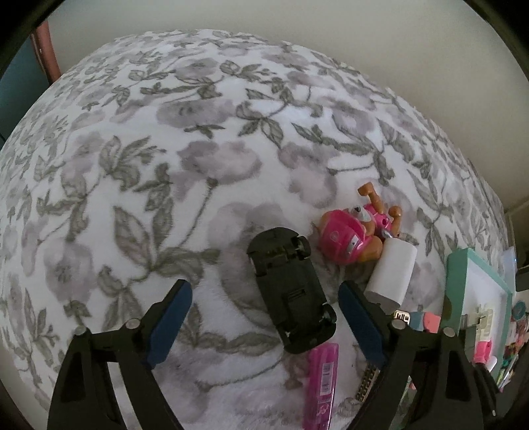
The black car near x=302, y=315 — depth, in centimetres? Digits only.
10.0
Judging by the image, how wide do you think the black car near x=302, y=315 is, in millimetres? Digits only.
32
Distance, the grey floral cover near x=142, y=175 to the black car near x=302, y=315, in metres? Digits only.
0.152
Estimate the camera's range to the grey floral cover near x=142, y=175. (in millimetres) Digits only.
138
